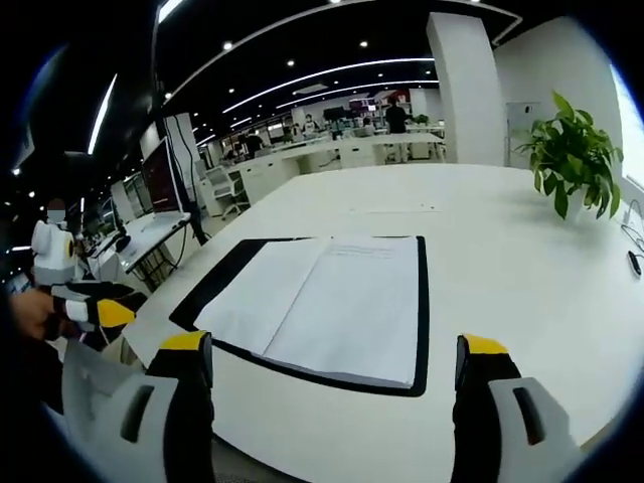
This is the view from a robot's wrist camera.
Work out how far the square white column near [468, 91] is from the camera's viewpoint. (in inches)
About 63.0 inches.
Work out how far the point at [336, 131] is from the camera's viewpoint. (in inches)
About 190.9 inches.
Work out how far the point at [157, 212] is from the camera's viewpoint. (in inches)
About 24.2 inches.
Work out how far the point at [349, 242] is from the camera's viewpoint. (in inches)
About 17.2 inches.
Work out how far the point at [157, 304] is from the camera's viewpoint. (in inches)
About 15.7 inches.
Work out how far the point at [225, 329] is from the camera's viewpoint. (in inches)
About 11.7 inches.
